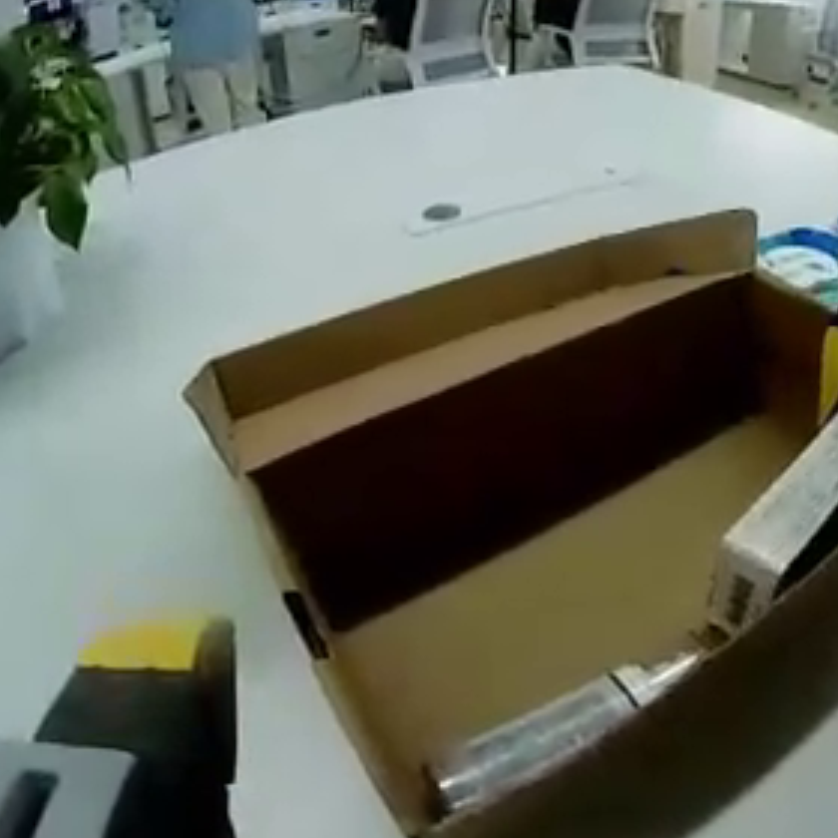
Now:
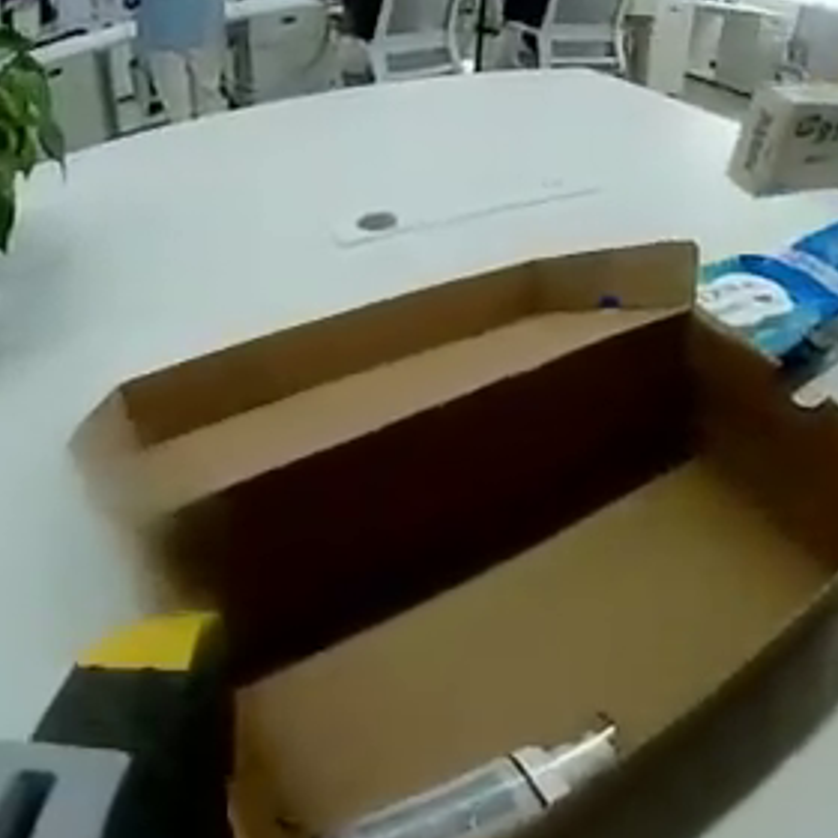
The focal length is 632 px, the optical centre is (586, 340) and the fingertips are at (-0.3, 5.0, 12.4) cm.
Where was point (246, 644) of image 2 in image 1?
[335, 598]
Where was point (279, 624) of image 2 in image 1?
[372, 574]
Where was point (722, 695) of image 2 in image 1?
[806, 617]
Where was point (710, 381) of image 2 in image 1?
[773, 338]
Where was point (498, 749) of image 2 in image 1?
[599, 669]
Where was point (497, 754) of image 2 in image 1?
[599, 673]
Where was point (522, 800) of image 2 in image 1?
[623, 712]
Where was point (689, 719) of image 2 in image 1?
[776, 637]
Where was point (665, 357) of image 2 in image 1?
[731, 314]
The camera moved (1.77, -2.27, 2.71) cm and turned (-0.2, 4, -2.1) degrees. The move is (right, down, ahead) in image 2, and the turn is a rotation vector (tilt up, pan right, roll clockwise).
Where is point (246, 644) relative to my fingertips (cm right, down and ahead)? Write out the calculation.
In image 1: (335, 598)
Lens distortion: too large to triangulate
Depth by eye ≈ 22.8 cm
Right of the camera ≈ -15.1 cm
Down from the camera ≈ 13.6 cm
Offset = (right, down, depth) − fingertips = (-15.1, 13.6, 22.8) − (-0.3, 5.0, 12.4) = (-14.8, 8.6, 10.4) cm
Between the fingers? no
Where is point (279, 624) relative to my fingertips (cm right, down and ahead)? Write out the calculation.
In image 1: (372, 574)
Lens distortion: too large to triangulate
Depth by eye ≈ 23.8 cm
Right of the camera ≈ -13.7 cm
Down from the camera ≈ 12.7 cm
Offset = (right, down, depth) − fingertips = (-13.7, 12.7, 23.8) − (-0.3, 5.0, 12.4) = (-13.4, 7.7, 11.4) cm
Between the fingers? no
